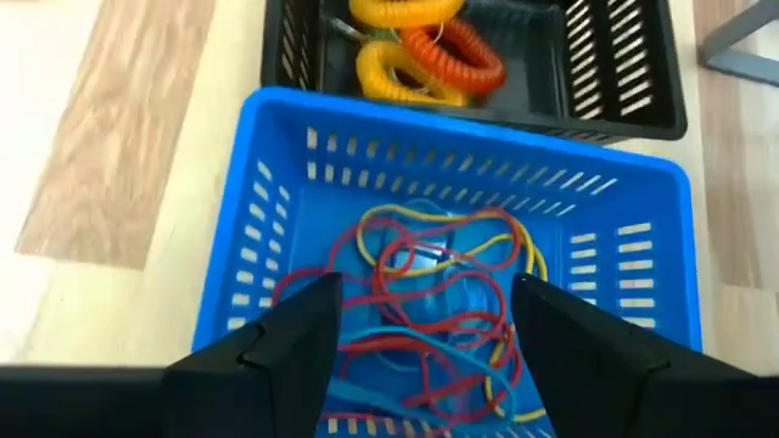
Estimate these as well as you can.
[request] Does moving the black basket at [590, 90] to the image centre require increasing its x-coordinate?
[reply] no
[request] Want the black basket at [590, 90] farther from the image centre? Push it from which side, right or left?
[reply] left
